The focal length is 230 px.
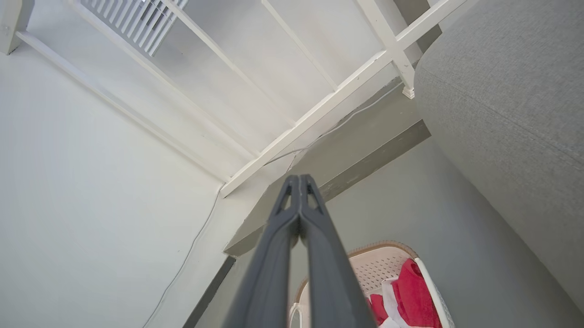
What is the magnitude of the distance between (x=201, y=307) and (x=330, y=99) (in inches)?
38.37

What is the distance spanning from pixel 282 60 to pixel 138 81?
0.538 m

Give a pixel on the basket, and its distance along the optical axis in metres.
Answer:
[385, 259], 0.430 metres

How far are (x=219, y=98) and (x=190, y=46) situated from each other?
8.55 inches

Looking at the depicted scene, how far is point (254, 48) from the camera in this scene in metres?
0.857

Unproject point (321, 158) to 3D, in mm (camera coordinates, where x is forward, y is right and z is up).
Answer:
(883, 113, 23)

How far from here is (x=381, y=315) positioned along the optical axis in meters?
0.406

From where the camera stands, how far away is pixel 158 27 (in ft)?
2.316

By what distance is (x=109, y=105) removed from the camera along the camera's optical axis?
74.8 cm

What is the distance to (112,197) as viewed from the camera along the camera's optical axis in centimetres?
75.6

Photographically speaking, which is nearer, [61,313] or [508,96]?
[508,96]

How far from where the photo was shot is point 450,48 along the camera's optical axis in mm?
315

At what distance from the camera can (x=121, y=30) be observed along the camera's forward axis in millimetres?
701

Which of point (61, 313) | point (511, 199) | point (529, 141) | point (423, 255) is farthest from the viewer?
point (61, 313)

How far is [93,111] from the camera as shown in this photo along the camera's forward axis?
0.729m

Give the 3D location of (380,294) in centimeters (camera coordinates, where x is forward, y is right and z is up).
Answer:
(46.3, 18.3, -27.3)

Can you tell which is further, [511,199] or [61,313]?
[61,313]

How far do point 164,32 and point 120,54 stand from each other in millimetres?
198
